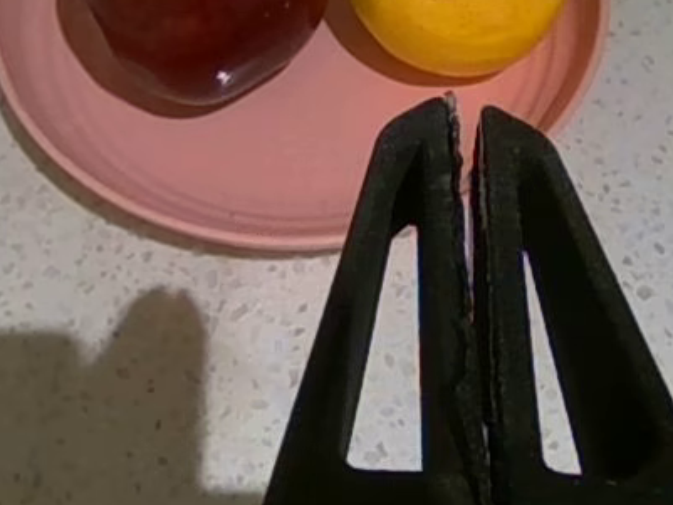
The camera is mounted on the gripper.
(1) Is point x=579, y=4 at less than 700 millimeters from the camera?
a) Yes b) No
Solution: a)
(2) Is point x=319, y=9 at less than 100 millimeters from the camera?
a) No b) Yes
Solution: a)
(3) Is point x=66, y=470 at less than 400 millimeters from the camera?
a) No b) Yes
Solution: b)
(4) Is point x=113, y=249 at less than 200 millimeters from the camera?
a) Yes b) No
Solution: b)
